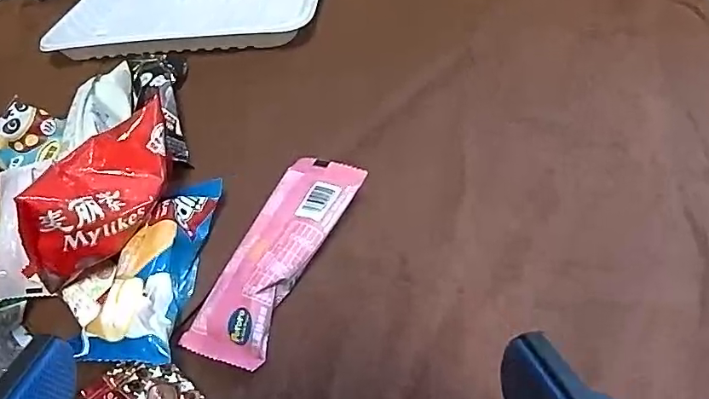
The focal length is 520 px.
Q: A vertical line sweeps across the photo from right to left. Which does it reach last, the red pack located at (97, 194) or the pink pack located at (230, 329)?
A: the red pack
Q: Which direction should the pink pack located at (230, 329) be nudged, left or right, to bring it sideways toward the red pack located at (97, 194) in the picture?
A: left
